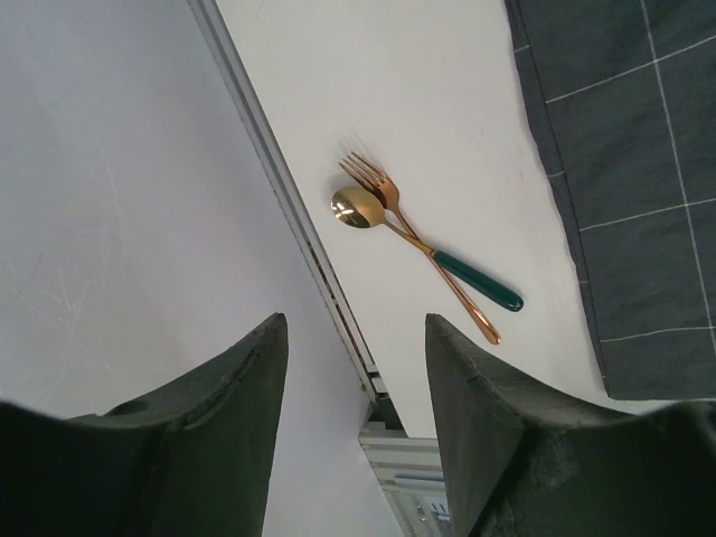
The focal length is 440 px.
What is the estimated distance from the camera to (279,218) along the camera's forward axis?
0.49 meters

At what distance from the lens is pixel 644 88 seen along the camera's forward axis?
0.27m

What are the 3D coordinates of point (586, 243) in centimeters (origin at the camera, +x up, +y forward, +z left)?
(1.9, 32.1, -16.7)

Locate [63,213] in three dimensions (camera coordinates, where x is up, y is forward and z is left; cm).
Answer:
(4.0, 30.6, 21.2)

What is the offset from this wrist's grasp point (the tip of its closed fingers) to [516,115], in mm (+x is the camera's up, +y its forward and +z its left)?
(129, 161, -113)

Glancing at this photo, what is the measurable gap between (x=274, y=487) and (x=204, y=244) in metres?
0.24

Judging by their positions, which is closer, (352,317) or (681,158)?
(681,158)

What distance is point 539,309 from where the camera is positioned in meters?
0.37

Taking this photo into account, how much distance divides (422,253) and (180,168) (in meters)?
0.23

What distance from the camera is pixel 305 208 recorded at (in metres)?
0.44

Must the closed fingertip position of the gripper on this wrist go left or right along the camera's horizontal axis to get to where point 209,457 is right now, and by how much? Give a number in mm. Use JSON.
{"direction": "left", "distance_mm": 23}

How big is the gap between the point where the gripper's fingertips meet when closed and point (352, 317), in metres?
0.33

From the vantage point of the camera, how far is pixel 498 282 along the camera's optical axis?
1.220ft

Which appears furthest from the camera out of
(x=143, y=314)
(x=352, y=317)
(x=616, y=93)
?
(x=352, y=317)

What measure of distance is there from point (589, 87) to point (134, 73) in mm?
357

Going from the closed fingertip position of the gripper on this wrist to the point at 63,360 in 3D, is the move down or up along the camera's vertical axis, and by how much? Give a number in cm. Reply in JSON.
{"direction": "down", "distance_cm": 4.3}

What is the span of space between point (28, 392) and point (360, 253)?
273mm

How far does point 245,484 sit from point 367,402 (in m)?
0.50

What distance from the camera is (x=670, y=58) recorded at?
25.5 centimetres

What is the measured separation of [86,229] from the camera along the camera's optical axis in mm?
318

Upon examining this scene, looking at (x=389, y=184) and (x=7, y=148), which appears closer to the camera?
(x=7, y=148)

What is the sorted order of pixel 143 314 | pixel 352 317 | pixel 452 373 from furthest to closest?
pixel 352 317, pixel 143 314, pixel 452 373

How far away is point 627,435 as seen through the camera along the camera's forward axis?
42 mm

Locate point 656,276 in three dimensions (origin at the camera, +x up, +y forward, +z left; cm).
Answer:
(-0.5, 31.2, -21.3)

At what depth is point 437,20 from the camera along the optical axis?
0.30 meters

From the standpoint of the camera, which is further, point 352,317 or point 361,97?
point 352,317

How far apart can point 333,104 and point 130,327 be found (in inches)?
9.55
